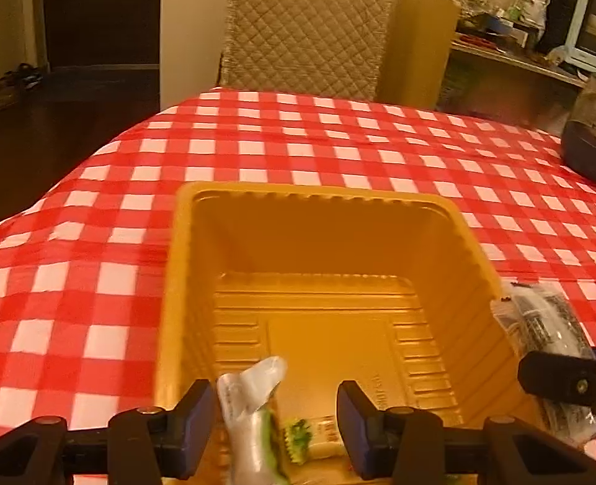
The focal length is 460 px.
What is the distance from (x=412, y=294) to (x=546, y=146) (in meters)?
0.52

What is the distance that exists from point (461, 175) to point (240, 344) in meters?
0.37

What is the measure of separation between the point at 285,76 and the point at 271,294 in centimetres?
99.1

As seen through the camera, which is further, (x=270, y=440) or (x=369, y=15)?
(x=369, y=15)

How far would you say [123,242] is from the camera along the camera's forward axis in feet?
1.17

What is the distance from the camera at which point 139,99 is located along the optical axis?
2457mm

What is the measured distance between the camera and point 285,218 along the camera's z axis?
1.119ft

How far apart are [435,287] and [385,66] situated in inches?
49.97

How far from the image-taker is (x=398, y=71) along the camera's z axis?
52.78 inches

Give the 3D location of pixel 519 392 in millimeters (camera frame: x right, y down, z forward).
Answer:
(131, 85, 239)

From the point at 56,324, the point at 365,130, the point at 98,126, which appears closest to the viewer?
the point at 56,324

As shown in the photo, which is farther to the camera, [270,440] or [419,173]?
[419,173]

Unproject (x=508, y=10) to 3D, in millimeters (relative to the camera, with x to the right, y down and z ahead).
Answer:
(701, -777, 1278)

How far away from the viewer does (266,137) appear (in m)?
0.54

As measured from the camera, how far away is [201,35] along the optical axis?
132.9 centimetres

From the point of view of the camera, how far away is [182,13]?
1283 mm

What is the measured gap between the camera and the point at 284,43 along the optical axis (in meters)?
1.15

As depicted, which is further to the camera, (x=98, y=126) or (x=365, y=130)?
(x=98, y=126)

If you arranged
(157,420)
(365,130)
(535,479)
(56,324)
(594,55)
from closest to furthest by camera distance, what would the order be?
(535,479)
(157,420)
(56,324)
(365,130)
(594,55)

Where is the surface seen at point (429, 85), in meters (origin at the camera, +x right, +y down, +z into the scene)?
(0.349, -0.418, 1.142)

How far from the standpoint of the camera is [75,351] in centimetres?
27.4

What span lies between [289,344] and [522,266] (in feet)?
0.84

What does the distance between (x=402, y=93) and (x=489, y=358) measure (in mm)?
1187
